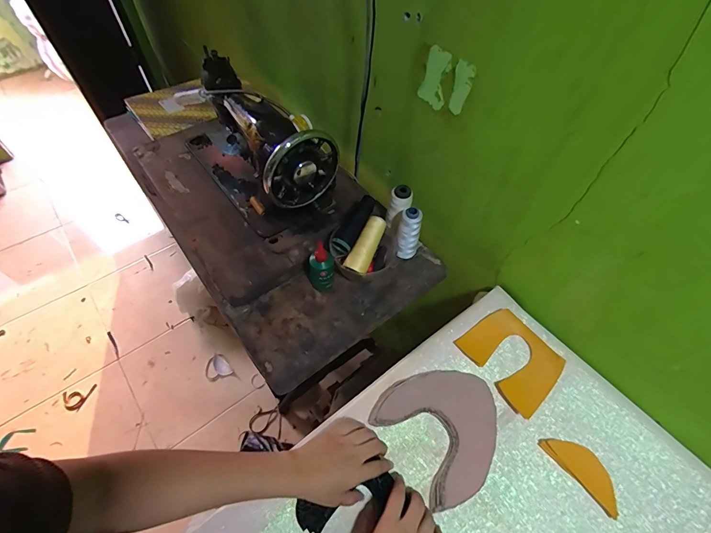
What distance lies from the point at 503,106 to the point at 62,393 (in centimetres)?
154.3

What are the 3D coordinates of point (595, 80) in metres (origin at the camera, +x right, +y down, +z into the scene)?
(0.259, -0.200, 0.389)

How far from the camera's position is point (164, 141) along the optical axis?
0.854 metres

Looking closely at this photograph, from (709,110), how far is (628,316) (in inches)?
10.69

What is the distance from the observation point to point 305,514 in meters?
0.457

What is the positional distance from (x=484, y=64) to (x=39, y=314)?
1726mm

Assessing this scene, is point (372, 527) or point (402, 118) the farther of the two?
point (402, 118)

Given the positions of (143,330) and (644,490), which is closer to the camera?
(644,490)

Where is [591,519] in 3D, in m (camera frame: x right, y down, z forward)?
(0.307, 0.330, 0.469)

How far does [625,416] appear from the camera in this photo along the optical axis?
53.7cm

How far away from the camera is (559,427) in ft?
1.742

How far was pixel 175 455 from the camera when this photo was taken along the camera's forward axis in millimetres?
365

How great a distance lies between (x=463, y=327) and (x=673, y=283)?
0.917 ft

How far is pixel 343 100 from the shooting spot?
0.786 metres

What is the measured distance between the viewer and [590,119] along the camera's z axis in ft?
1.356

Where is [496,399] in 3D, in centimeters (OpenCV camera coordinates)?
(21.6, 20.4, 55.4)

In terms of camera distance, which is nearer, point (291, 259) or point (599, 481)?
point (599, 481)

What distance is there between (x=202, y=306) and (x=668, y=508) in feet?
4.404

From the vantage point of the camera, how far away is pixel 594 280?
50.9 centimetres

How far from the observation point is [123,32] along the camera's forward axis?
169.5 cm

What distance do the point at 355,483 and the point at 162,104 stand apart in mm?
989

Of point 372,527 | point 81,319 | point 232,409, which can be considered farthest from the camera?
point 81,319

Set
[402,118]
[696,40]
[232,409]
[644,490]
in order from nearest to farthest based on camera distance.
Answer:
[696,40] → [644,490] → [402,118] → [232,409]
